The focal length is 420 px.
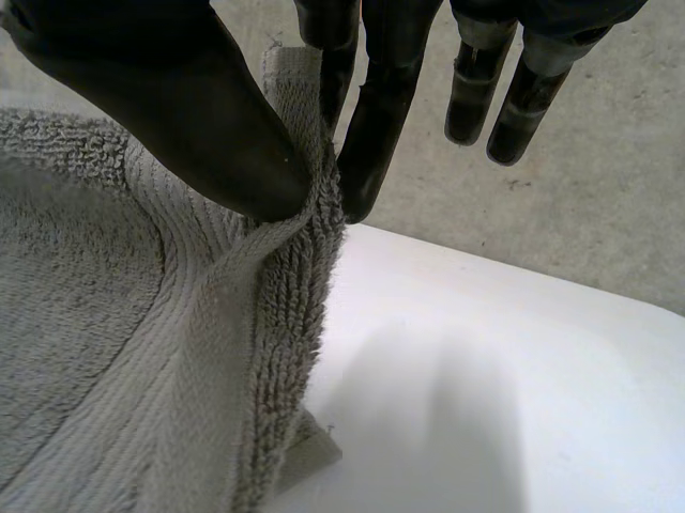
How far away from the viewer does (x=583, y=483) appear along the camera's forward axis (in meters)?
0.24

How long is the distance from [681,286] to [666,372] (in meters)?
0.20

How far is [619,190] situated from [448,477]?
1.453 ft

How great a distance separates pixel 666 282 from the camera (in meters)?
0.52

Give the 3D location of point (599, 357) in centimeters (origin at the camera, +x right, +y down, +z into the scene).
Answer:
(23.3, 9.3, 37.2)

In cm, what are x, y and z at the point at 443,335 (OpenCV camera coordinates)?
(9.0, 7.0, 36.2)

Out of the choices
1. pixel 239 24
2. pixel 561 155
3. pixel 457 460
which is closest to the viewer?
pixel 457 460

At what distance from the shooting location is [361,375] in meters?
0.29

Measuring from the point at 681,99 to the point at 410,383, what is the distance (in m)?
0.46

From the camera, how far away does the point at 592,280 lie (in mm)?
544

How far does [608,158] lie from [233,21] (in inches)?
21.55

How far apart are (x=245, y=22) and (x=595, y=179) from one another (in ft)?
1.73

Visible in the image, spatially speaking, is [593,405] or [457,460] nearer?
[457,460]

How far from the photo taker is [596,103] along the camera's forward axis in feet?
1.62

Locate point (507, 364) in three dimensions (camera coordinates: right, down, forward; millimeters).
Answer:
(135, 89, 334)

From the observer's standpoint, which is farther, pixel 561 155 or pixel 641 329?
pixel 561 155

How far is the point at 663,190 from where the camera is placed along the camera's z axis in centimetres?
49.4

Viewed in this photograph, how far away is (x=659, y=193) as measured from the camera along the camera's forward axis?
496mm

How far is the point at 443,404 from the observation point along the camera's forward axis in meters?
0.28

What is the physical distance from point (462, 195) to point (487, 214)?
0.137ft

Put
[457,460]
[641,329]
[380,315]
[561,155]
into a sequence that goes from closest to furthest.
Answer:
[457,460] → [380,315] → [641,329] → [561,155]

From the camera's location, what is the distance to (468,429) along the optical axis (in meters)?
0.27

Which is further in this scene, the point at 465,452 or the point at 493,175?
the point at 493,175
